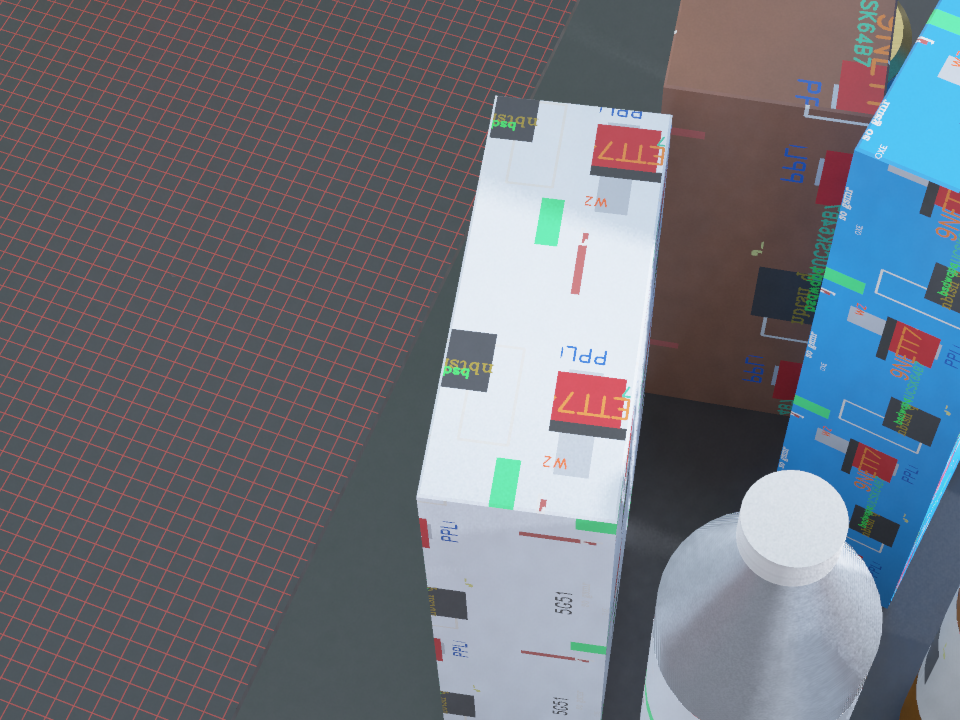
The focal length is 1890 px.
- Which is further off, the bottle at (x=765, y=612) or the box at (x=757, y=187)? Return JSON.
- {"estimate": "box"}
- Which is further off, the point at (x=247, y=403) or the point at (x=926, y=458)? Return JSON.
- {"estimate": "point at (x=247, y=403)"}
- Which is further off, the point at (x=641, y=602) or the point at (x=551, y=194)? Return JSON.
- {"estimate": "point at (x=641, y=602)"}
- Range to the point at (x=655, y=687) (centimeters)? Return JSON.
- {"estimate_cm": 61}
